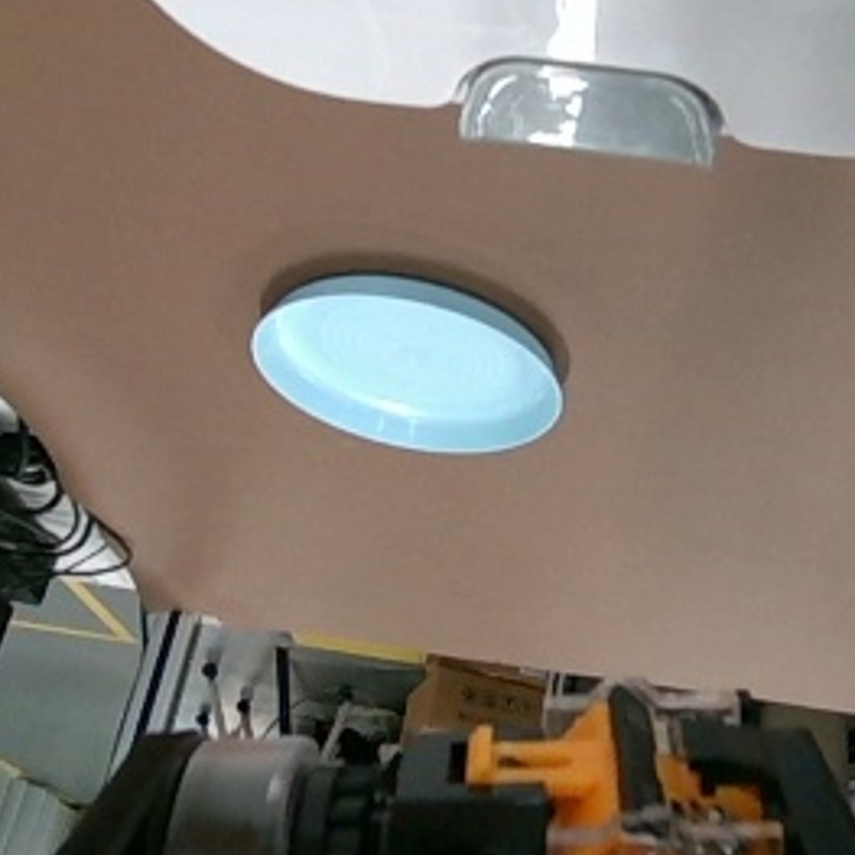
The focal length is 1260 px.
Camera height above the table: 36 centimetres
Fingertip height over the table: 32 centimetres
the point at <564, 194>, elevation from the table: 0 centimetres
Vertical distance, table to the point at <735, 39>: 15 centimetres
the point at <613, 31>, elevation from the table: 15 centimetres
